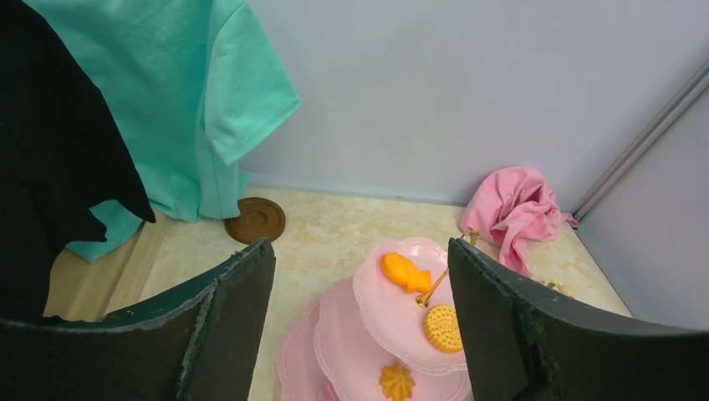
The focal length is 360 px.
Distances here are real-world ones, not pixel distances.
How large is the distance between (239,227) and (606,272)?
79.3cm

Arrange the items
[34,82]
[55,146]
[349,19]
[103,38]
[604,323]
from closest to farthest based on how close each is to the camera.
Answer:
[604,323]
[34,82]
[55,146]
[103,38]
[349,19]

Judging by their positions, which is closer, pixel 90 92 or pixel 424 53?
pixel 90 92

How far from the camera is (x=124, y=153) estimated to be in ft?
1.317

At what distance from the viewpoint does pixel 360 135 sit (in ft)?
2.383

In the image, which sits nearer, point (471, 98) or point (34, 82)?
point (34, 82)

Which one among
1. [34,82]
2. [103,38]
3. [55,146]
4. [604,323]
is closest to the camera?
[604,323]

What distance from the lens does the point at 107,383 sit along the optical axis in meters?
0.056

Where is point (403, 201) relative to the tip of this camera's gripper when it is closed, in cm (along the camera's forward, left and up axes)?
(66.5, -9.7, 1.7)

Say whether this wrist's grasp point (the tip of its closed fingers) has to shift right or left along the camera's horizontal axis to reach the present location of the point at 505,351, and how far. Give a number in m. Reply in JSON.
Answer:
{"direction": "right", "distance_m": 0.037}

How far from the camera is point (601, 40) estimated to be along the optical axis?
64.1 centimetres

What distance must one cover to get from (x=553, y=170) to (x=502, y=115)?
22.9cm

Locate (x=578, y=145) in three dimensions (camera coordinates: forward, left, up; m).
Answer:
(0.803, -0.490, 0.123)

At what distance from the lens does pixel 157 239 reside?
58.4 cm

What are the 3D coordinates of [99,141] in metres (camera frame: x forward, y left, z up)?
(0.386, 0.283, 0.064)

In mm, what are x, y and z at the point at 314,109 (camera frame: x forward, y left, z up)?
(675, 85, 171)

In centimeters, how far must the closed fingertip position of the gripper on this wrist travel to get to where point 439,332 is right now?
23.9

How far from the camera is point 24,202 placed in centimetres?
35.6

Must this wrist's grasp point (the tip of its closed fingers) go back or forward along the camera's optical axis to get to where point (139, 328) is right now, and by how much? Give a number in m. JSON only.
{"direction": "back", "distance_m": 0.088}

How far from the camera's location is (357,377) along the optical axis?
1.331 ft

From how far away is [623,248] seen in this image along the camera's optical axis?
2.714 feet

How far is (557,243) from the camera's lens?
2.709 feet

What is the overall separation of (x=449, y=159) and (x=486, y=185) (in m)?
0.102

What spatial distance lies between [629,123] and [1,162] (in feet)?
3.349

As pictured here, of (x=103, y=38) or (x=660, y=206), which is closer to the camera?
(x=103, y=38)

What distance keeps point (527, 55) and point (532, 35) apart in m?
0.035

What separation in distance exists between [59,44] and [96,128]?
0.085 metres
